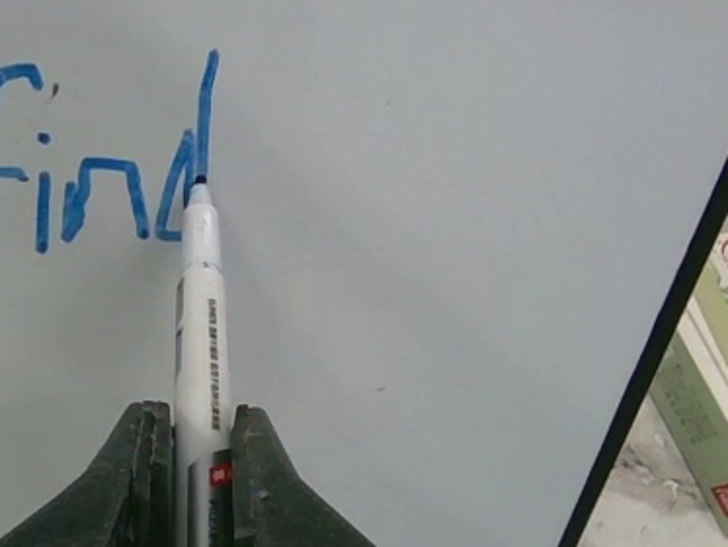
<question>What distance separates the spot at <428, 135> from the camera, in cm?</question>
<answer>19.5 cm.</answer>
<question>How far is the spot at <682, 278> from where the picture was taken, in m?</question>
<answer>0.229 m.</answer>
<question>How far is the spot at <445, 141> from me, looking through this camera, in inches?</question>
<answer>7.7 in.</answer>
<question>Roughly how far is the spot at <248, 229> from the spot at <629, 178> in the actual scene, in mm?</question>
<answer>90 mm.</answer>
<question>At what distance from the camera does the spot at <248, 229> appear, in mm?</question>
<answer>200 mm.</answer>
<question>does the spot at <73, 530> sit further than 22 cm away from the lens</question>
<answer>Nope.</answer>
